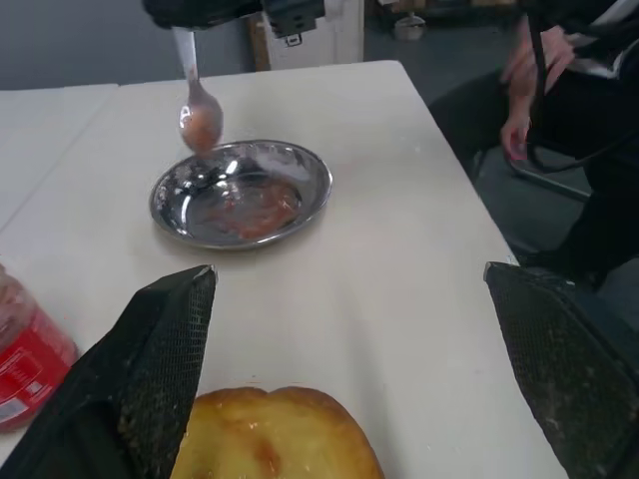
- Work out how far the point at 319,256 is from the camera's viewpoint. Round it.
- Approx. 27 cm
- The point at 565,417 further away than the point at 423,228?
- Nope
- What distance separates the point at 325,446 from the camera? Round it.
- Approx. 17 cm
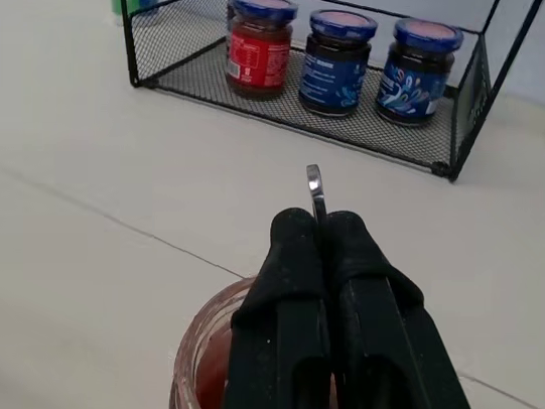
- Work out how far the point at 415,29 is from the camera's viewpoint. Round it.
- Approx. 33 cm
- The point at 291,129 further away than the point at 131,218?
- Yep
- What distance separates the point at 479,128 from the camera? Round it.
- Approx. 27 cm
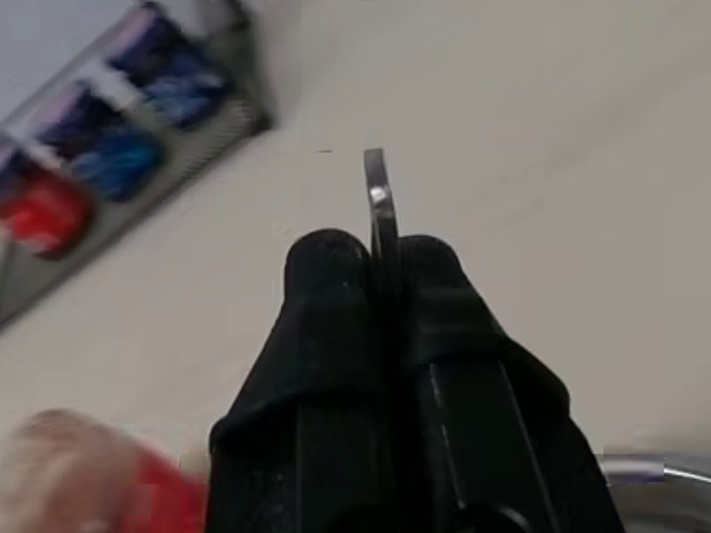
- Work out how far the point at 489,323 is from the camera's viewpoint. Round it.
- Approx. 8 cm
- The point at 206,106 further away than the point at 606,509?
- Yep
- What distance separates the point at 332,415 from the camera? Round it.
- Approx. 6 cm
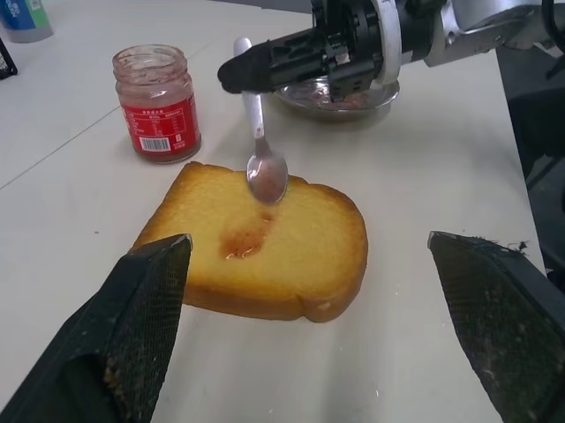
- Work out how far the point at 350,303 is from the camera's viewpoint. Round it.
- Approx. 20 cm
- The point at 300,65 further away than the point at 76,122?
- Nope
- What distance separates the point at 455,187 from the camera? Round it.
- Approx. 28 cm
